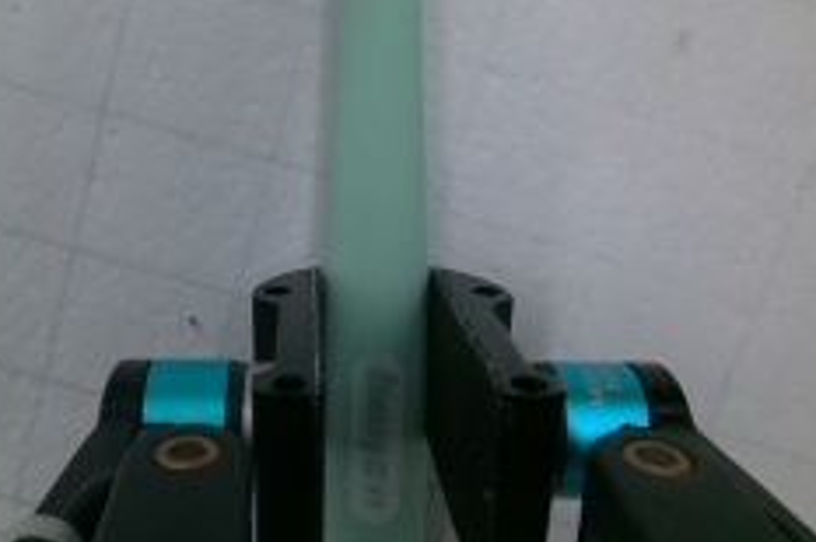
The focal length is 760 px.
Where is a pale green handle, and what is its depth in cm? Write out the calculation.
Position in the image: (376, 267)
Endpoints: (327, 260), (425, 260)
Size in pixels = 425 - 327 = 98 px
Real size: about 1.2 cm
Distance = focal length * real size / size in pixels = 760 * 1.2 / 98 = 9.3 cm
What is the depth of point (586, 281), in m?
0.11
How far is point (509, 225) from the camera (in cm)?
10.5
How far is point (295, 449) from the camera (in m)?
0.07
